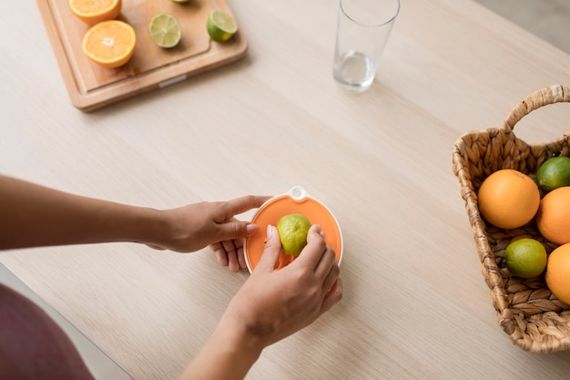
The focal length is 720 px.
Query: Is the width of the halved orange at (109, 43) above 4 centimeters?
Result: Yes
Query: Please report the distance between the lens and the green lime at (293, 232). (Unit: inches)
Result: 34.3 inches
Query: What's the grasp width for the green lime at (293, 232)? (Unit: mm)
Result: 49 millimeters
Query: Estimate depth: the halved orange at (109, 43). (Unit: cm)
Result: 101.2 centimeters
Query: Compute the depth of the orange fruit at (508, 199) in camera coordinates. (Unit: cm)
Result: 87.1 centimeters
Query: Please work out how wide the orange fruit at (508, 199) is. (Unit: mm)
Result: 75 millimeters
